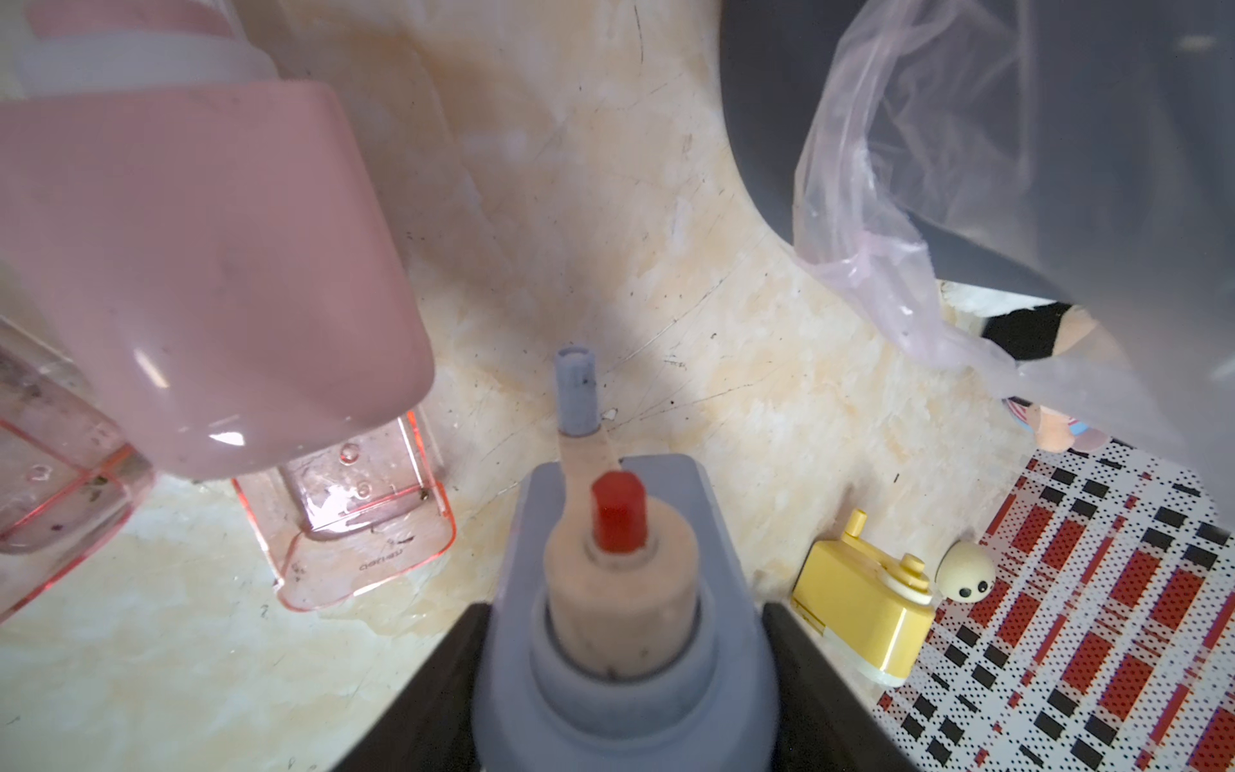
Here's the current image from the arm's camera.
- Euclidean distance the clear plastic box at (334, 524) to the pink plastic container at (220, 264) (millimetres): 128
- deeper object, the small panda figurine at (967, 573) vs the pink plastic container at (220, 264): small panda figurine
